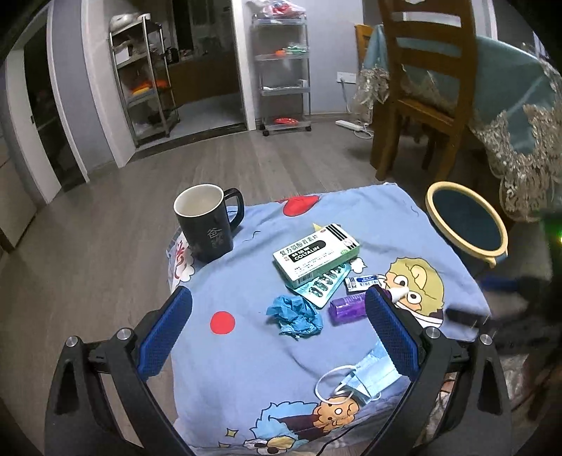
* **blue face mask in view:** Yes.
* **black mug visible:** Yes.
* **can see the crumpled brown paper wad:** No.
* **closer one (the spot at (149, 169), the spot at (202, 286)):** The spot at (202, 286).
* **depth of the green-and-white medicine box:** 33.4 cm.
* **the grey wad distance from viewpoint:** Not in this picture.
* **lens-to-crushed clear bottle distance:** No crushed clear bottle in view.
